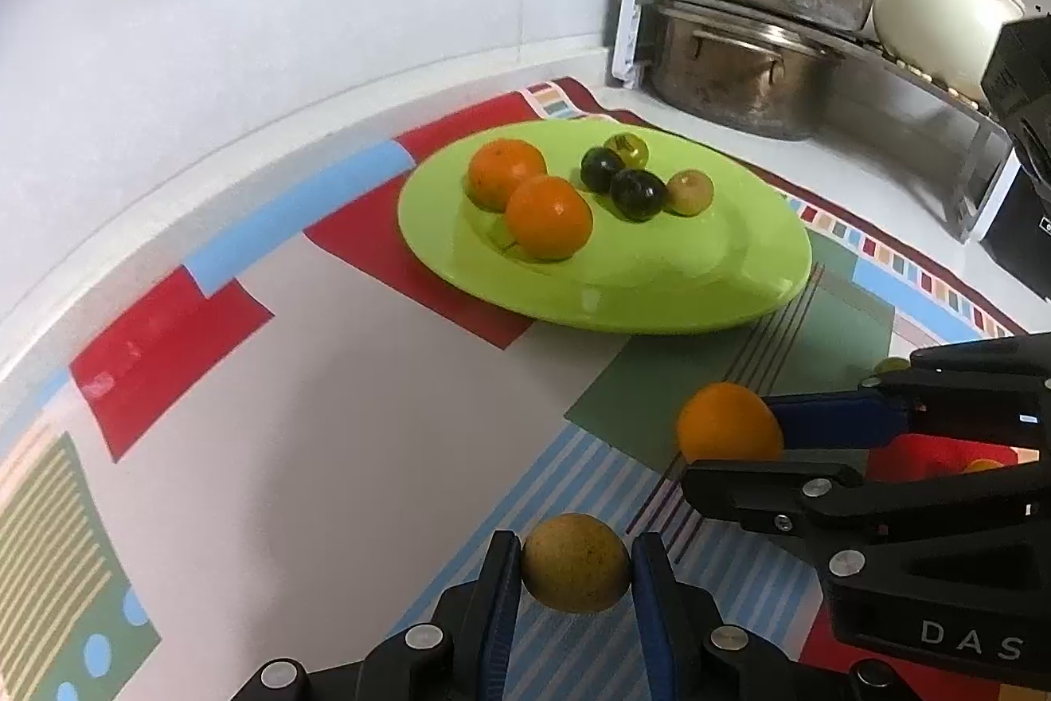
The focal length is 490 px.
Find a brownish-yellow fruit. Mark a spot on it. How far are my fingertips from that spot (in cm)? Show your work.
Where the fingertips would meet: at (575, 549), depth ≈ 13.1 cm
Brownish-yellow fruit: at (576, 563), depth ≈ 11.0 cm
Forward = object depth - fingertip depth = 11.0 - 13.1 = -2.1 cm
Right of the fingertips ≈ 0.0 cm
Down from the fingertips ≈ -0.2 cm
Distance = sqrt(forward^2 + right^2 + down^2) = sqrt((-2.1)^2 + 0.0^2 + (-0.2)^2) = 2.1 cm
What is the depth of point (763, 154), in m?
0.360
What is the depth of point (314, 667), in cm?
11.5
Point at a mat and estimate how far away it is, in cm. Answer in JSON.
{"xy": [224, 440], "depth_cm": 15.5}
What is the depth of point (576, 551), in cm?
11.1
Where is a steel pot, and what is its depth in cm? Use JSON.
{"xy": [721, 81], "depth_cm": 35.4}
